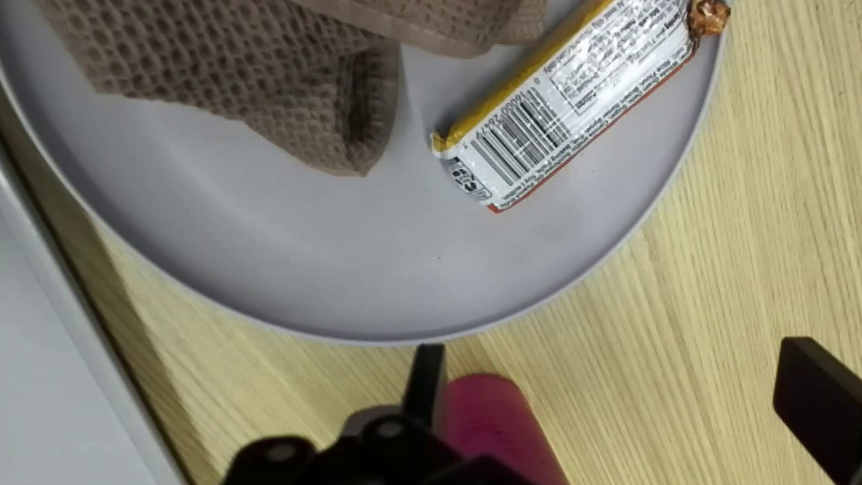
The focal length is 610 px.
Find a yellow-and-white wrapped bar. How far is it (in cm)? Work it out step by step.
Position in the image: (559, 101)
Endpoints: (547, 40), (615, 122)
Apparent size = √((615 - 547)² + (122 - 40)²) = 107 px
True size ≈ 4.0 cm
Distance = focal length × true size / apparent size = 610 × 4.0 / 107 = 22.8 cm
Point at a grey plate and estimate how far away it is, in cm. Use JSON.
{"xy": [357, 276], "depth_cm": 28.2}
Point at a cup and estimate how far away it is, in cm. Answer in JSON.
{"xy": [501, 420], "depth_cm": 29.4}
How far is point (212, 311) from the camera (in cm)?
28.5
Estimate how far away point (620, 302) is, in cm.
32.1
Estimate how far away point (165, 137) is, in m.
0.240
